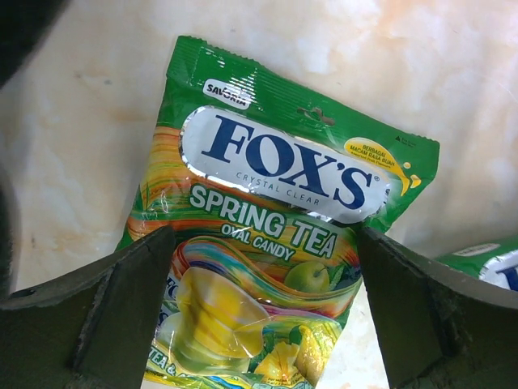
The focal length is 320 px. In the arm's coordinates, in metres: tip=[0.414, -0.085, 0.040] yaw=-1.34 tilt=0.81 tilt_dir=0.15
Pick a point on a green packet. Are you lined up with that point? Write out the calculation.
Green packet: at (267, 174)
Where the gripper would land, going straight down: (265, 235)
Offset right in the picture ≈ 0.001 m
Offset up in the picture ≈ 0.029 m
Picture right, in the arm's axes = (cos(yaw), sin(yaw)) = (cos(-1.34), sin(-1.34)) = (0.229, -0.973)
Picture up, in the arm's axes = (-sin(yaw), cos(yaw)) = (0.973, 0.229)
Move = offset right × picture right + offset up × picture up = 0.001 × (0.229, -0.973) + 0.029 × (0.973, 0.229) = (0.028, 0.006) m
Target = tip + move = (0.414, -0.085) + (0.028, 0.006) = (0.442, -0.079) m
Length of the move = √(0.028² + 0.006²) = 0.029 m
Lined up (within 0.02 m)? 0.029 ≥ 0.02, so no
